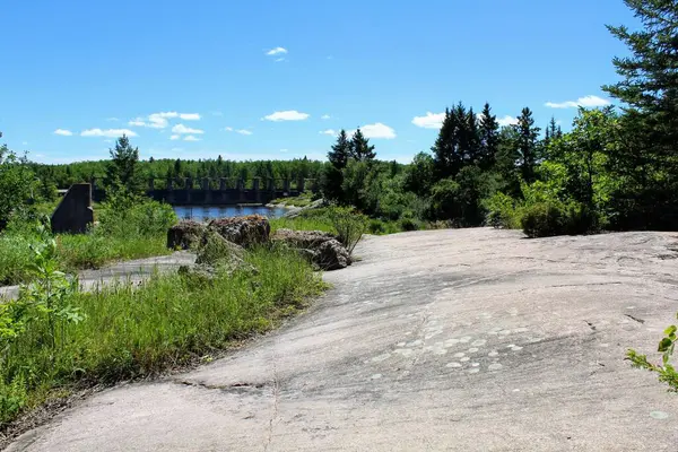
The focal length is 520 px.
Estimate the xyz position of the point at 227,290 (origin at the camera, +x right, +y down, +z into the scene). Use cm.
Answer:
(-134, 78, 629)

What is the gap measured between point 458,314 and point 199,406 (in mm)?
2465

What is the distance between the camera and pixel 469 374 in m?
3.69

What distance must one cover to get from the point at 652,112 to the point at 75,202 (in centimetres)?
1822

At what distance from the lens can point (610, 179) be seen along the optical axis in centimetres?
1350

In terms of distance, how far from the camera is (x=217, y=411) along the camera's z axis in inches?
144

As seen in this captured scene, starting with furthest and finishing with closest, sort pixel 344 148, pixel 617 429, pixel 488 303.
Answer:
pixel 344 148 → pixel 488 303 → pixel 617 429

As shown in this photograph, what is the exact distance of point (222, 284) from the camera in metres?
6.59

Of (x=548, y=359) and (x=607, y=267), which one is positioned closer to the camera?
(x=548, y=359)

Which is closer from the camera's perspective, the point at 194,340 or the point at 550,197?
the point at 194,340

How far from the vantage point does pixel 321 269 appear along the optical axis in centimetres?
929

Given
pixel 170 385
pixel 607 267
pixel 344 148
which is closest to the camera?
pixel 170 385

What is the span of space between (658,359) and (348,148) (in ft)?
227

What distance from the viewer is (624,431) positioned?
268cm

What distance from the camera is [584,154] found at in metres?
13.9

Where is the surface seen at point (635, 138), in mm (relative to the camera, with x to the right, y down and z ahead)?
(7437, -2196, 13109)

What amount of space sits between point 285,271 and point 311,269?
0.80m

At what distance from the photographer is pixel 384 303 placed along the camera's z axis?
6078 mm

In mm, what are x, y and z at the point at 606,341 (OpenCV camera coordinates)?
(1946, 843, 3807)

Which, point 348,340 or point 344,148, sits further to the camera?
point 344,148

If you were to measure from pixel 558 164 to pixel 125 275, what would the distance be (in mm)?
11363

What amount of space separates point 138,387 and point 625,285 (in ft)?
15.6

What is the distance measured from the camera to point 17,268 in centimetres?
882
